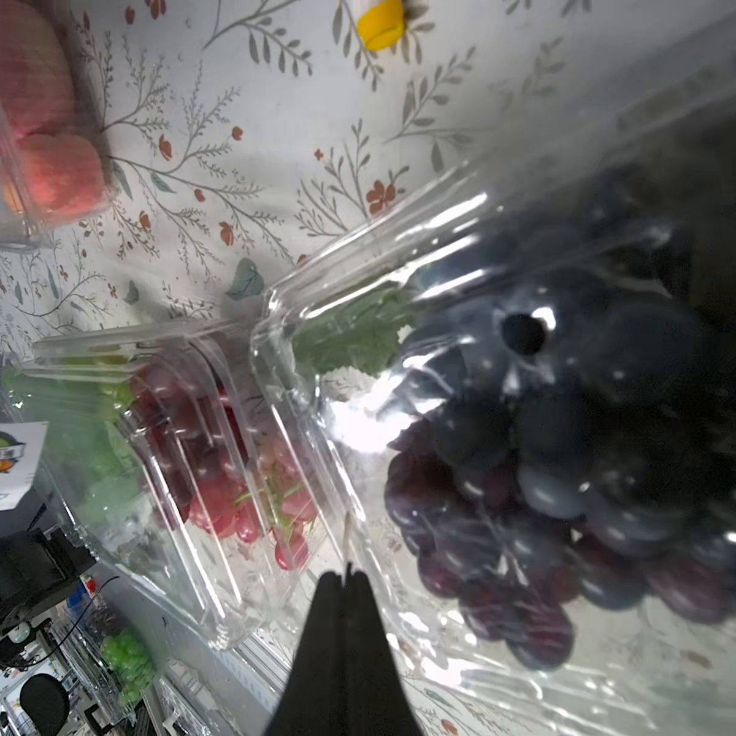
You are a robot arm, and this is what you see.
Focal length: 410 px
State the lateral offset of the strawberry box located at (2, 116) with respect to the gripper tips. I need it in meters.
For the fingers to line up with the strawberry box located at (2, 116), the hand should shift 0.179 m to the left.
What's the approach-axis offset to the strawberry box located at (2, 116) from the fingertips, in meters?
The forward distance from the fingertips along the approach axis to the strawberry box located at (2, 116) is 0.176 m.
